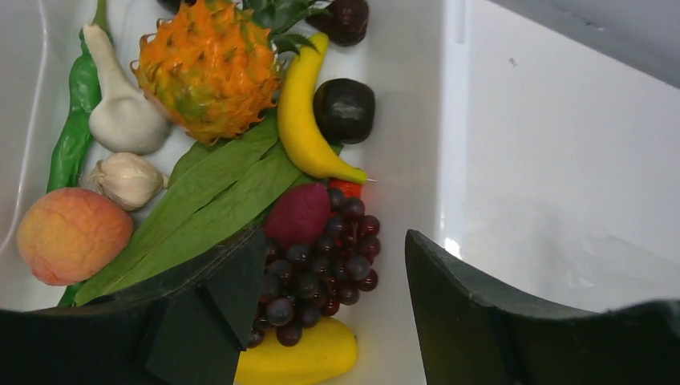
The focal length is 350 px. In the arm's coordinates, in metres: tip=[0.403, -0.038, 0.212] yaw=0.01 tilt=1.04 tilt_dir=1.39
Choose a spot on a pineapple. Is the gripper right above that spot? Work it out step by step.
Pineapple: at (206, 70)
Going straight down, the gripper lands at: (288, 236)
Error right in the picture ≈ -0.065 m
Error up in the picture ≈ 0.114 m
Picture right, in the arm's axes = (cos(yaw), sin(yaw)) = (cos(0.01), sin(0.01)) = (1.000, 0.010)
Picture up, in the arm's axes = (-sin(yaw), cos(yaw)) = (-0.010, 1.000)
Move = error right × picture right + error up × picture up = -0.065 × (1.000, 0.010) + 0.114 × (-0.010, 1.000) = (-0.066, 0.113) m
Goal = tip + move = (0.403, -0.038) + (-0.066, 0.113) = (0.337, 0.075) m
Distance to move = √((-0.066)² + 0.113²) = 0.131 m
Lined up (within 0.02 m)? 0.131 ≥ 0.02, so no
